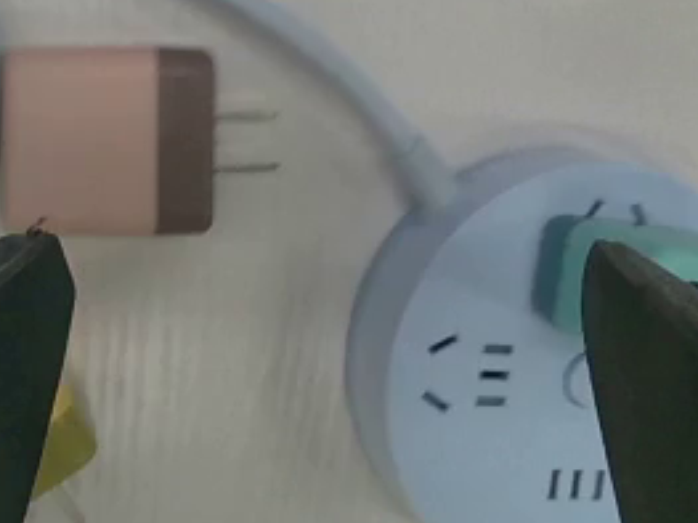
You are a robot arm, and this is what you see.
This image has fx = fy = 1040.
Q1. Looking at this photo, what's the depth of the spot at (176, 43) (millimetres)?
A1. 241 millimetres.

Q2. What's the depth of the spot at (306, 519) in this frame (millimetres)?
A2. 274 millimetres.

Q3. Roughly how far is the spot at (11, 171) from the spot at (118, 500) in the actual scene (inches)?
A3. 3.5 inches.

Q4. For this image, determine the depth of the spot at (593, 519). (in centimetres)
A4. 26.6 centimetres.

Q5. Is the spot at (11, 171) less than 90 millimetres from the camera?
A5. No.

